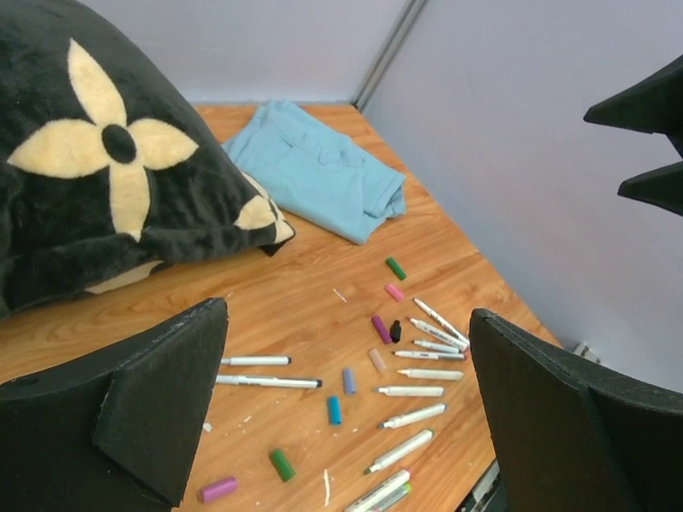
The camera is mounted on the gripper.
the point at 378,368 observed depth (centimeters): 54.3
the point at 304,370 camera depth (centimeters): 49.5
d(the point at 232,217, the point at 306,214) (centimeters): 18.6
